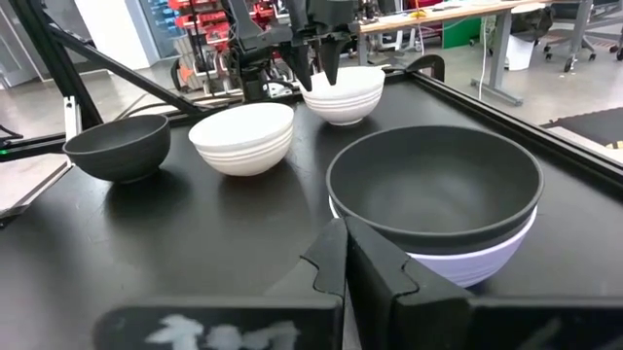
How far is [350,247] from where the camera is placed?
0.277 ft

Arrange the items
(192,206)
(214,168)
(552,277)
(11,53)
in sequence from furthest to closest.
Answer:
1. (11,53)
2. (214,168)
3. (192,206)
4. (552,277)

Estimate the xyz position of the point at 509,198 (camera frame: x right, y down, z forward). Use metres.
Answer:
(0.155, 0.017, 0.245)

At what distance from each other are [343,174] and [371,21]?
2.262 meters

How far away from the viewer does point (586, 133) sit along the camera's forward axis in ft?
6.194

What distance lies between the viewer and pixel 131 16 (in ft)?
14.778

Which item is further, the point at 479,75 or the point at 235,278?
the point at 479,75

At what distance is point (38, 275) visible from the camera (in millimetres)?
324

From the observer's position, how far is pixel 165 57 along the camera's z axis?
5.003 m

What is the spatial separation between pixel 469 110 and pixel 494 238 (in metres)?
0.391

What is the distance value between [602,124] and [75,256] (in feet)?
8.670

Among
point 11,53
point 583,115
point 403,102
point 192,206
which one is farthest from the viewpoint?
point 11,53

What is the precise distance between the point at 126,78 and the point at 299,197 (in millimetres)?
479

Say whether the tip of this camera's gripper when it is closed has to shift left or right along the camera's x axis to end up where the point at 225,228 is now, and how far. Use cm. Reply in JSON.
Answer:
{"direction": "left", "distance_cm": 10.5}

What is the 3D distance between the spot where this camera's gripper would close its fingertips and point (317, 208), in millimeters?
237

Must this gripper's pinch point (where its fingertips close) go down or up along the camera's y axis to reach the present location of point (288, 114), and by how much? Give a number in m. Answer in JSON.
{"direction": "up", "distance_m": 0.107}

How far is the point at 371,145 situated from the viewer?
0.296 m

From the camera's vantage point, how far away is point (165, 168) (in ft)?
1.600

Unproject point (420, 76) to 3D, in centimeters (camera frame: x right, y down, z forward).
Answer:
(23.1, -21.7, 67.6)

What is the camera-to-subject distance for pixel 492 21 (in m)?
2.695

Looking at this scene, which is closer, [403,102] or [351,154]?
[351,154]

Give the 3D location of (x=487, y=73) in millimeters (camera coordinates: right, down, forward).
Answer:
(1542, -918, 2762)

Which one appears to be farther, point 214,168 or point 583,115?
point 583,115

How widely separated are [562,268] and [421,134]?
154 millimetres

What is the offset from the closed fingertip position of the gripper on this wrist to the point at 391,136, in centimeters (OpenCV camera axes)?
(6.5, -5.7, 19.0)

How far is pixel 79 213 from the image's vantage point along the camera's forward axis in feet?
1.362

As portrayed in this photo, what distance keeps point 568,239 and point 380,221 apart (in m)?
0.155
